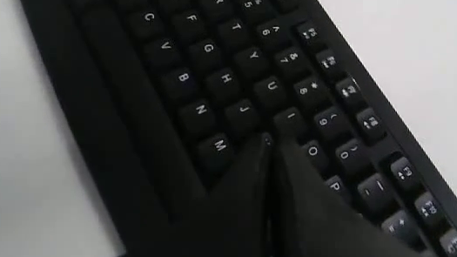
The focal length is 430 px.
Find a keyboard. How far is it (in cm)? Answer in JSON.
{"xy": [184, 39], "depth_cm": 22.2}
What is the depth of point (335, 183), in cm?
20.4
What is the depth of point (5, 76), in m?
0.213
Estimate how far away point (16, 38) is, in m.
0.222
